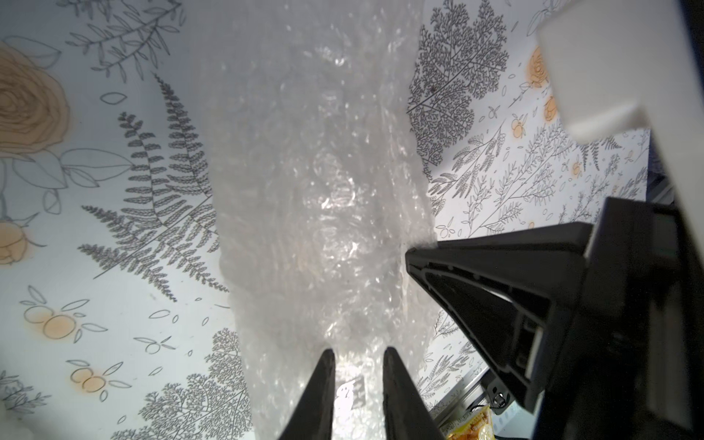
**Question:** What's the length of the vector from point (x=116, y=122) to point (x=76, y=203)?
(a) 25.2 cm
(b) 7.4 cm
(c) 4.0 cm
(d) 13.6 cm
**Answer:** c

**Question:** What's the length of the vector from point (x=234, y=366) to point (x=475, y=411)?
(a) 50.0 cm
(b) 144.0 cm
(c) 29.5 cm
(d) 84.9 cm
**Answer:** c

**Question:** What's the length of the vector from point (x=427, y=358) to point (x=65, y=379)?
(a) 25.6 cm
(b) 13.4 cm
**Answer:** a

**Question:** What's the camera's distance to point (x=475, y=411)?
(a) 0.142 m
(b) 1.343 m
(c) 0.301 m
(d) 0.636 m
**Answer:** c

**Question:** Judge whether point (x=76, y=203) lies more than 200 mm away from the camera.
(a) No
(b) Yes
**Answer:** a

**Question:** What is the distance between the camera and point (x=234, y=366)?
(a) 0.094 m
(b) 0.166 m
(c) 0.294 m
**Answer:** b

